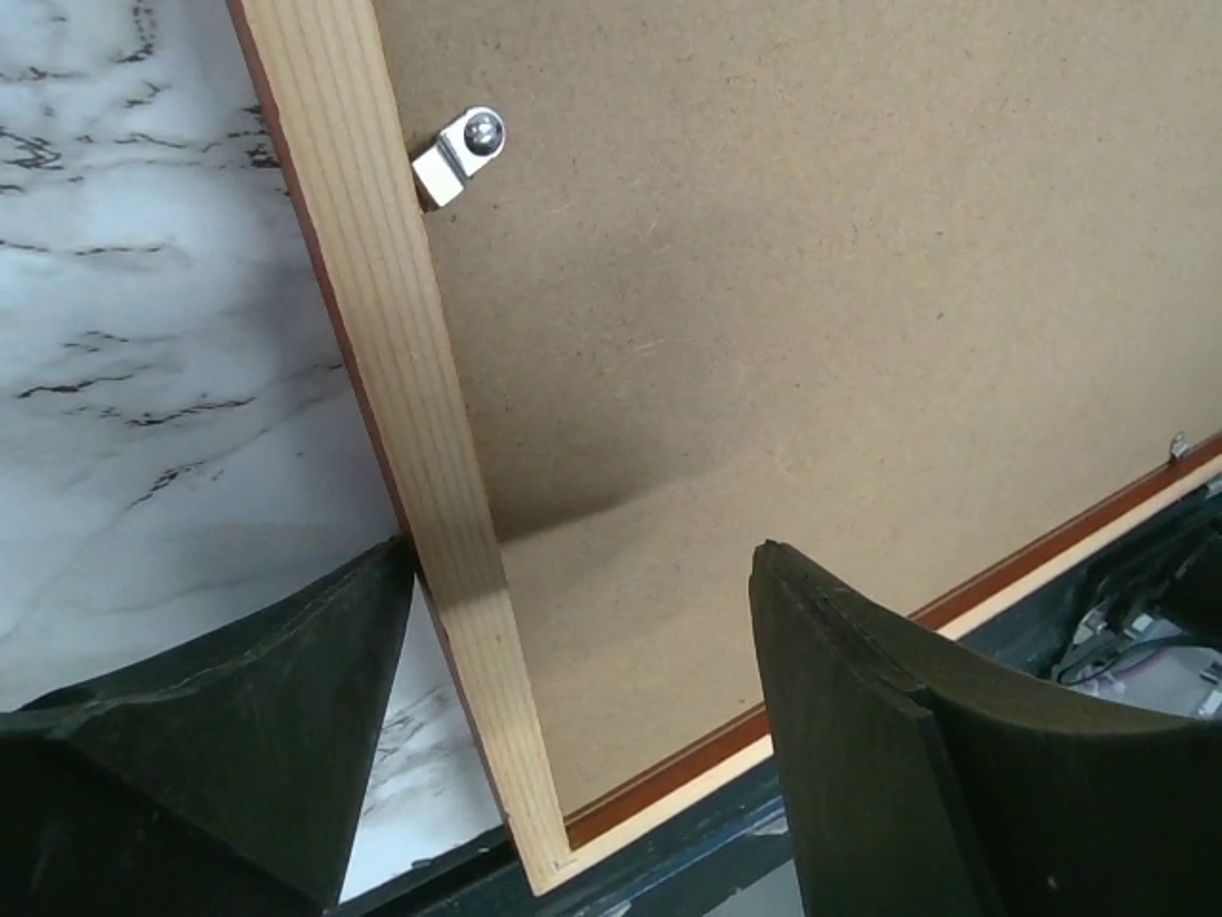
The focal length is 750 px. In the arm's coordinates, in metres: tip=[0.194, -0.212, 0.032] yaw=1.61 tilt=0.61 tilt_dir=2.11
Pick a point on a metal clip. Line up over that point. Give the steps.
Metal clip: pixel (468, 142)
Spot straight below the gripper: (544, 516)
Offset right in the image ~ -0.009 m
Offset up in the image ~ 0.077 m
Image right, in the arm's axes = (cos(yaw), sin(yaw)) = (cos(1.61), sin(1.61)) = (-0.039, 0.999)
Image up, in the arm's axes = (-sin(yaw), cos(yaw)) = (-0.999, -0.039)
Move = offset right * image right + offset up * image up = -0.009 * (-0.039, 0.999) + 0.077 * (-0.999, -0.039) = (-0.077, -0.012) m
New position = tip + move = (0.194, -0.212) + (-0.077, -0.012) = (0.117, -0.224) m
Length of the move = sqrt((-0.077)**2 + (-0.012)**2) = 0.078 m
Lined up before the move (within 0.02 m)? 0.078 >= 0.02, so no
